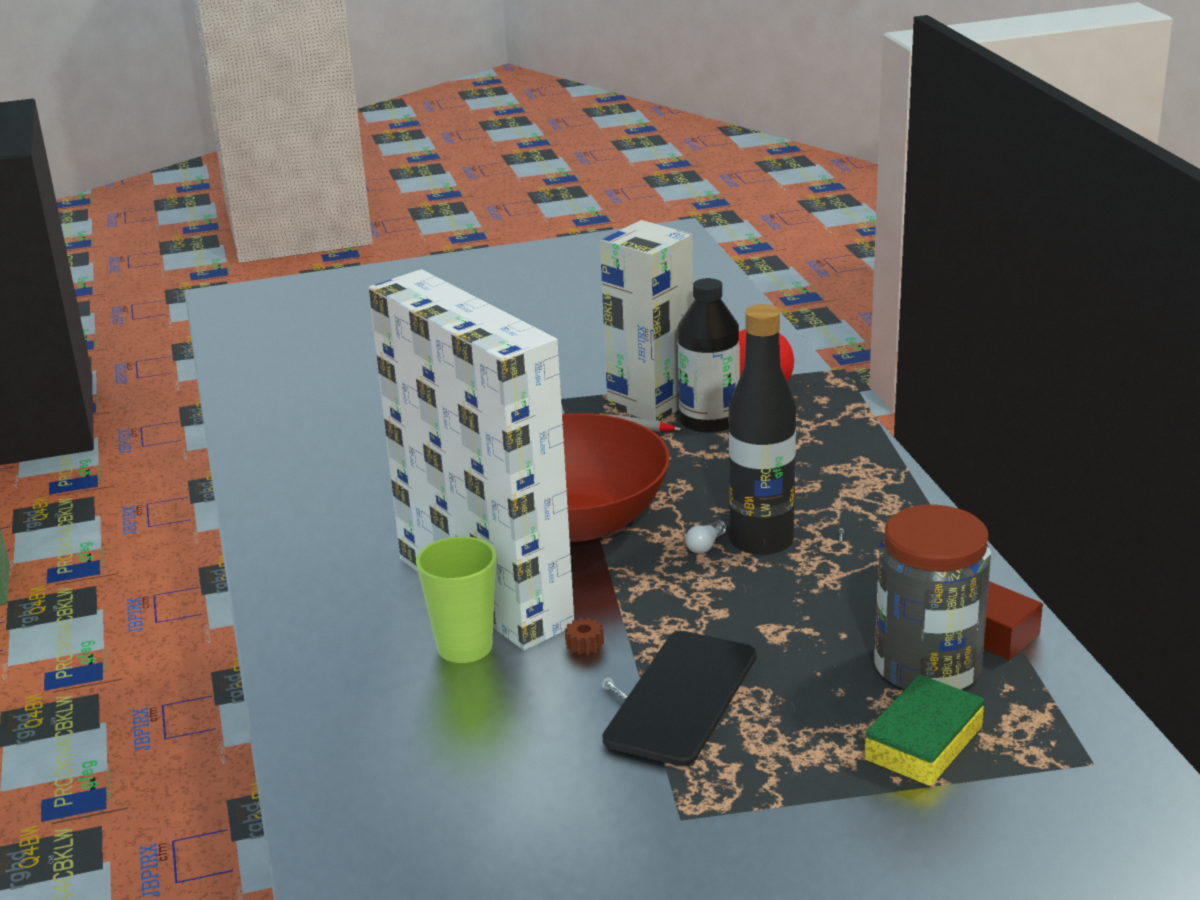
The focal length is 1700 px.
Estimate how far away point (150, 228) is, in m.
4.527
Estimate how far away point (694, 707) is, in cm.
135.5
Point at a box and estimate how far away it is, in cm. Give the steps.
Location: (644, 316)
Edge pixels: (604, 320), (679, 320)
Size in the image = 679 - 604 = 75 px
Physical size ~ 7.9 cm
Distance = focal length * physical size / size in the image = 1700 * 7.9 / 75 = 179.1 cm
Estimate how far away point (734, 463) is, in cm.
153.2
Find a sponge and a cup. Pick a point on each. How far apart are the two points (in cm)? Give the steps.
Sponge: at (924, 729), depth ~ 128.7 cm
Cup: at (461, 597), depth ~ 139.4 cm
Difference in the image plane ~ 37.0 cm
Depth difference = 139.4 - 128.7 = 10.7 cm
Distance = sqrt(difference in the image plane**2 + depth difference**2) = sqrt(37.0**2 + 10.7**2) = 38.5 cm
